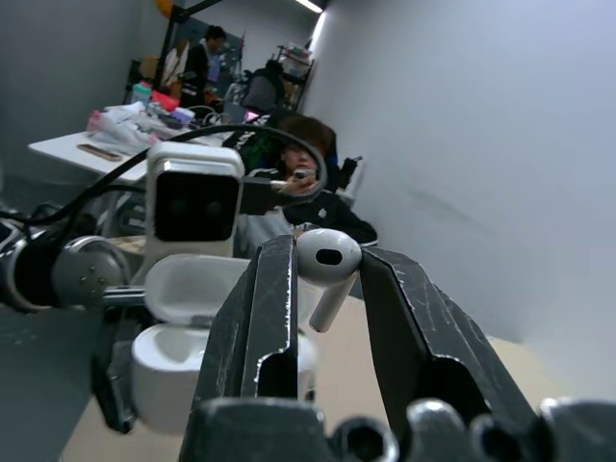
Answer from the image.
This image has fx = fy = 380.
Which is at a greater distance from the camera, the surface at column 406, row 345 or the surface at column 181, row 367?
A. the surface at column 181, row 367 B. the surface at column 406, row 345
A
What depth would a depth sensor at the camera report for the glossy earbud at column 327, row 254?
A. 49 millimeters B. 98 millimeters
B
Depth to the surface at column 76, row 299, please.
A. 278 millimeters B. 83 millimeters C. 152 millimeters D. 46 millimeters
A
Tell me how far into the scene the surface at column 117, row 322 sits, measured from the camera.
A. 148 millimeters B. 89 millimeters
A
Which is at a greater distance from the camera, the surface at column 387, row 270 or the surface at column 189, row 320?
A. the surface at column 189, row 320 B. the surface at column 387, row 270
A
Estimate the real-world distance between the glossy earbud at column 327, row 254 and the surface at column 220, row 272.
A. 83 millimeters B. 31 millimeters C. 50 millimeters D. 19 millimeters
A
